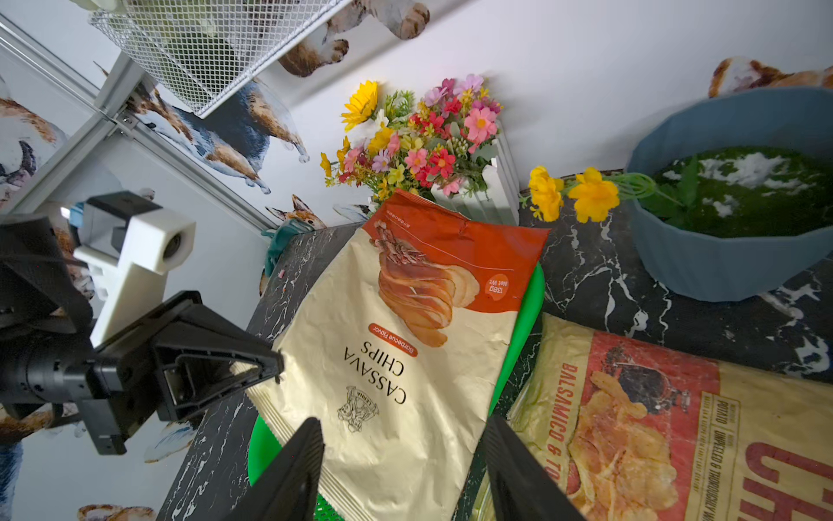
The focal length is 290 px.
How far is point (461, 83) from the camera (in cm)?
35.3
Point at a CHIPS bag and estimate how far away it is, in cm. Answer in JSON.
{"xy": [391, 344], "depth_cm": 27.1}
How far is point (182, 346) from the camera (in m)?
0.21
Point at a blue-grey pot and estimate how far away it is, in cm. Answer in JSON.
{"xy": [710, 268], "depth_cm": 22.6}
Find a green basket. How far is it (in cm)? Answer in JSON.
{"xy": [264, 446], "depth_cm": 38.2}
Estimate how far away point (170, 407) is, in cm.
21.4
